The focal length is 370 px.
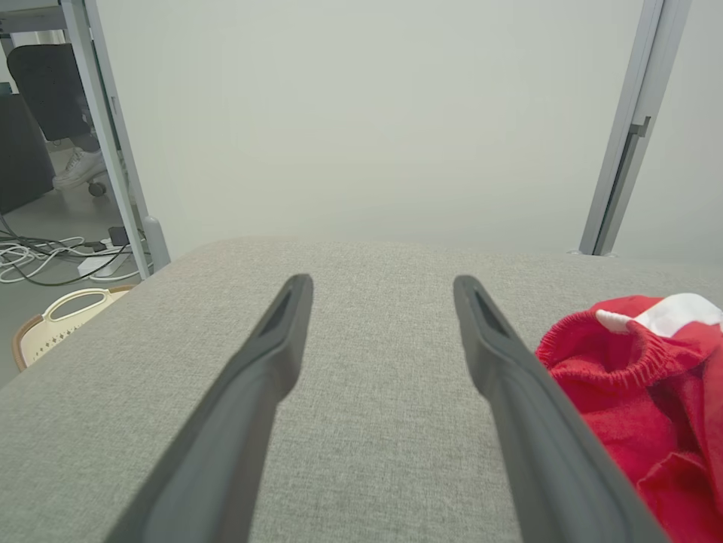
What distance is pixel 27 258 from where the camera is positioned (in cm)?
124.8

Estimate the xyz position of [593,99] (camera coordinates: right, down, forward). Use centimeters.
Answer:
(39.9, -29.6, 58.4)

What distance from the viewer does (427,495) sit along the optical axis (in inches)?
7.66

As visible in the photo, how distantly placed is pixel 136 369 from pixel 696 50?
0.853m

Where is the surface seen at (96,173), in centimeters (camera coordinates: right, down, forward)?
(-128.2, -47.7, 184.9)

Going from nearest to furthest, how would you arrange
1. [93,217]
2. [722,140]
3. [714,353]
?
[714,353] → [722,140] → [93,217]

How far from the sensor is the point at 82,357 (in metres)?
0.316

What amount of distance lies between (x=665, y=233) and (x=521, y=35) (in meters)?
0.466

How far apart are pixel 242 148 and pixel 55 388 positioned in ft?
1.971

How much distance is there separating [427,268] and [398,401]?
19.3 cm

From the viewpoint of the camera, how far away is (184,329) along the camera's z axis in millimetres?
331

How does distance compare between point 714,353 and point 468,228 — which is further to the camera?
point 468,228

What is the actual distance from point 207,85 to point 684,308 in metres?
0.819

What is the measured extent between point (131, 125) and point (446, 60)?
67.0 centimetres

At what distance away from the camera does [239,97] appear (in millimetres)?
726

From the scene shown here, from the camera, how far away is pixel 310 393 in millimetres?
257

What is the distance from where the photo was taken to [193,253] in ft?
1.672

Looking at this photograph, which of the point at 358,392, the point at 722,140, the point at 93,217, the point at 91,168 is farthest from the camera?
the point at 91,168

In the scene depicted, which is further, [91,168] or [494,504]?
[91,168]

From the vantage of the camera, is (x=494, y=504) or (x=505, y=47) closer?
(x=494, y=504)

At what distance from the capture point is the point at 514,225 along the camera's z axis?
0.722 meters

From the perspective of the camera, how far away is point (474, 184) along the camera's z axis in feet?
2.301

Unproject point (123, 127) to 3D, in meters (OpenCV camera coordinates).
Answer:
(-0.515, -0.312, 0.821)
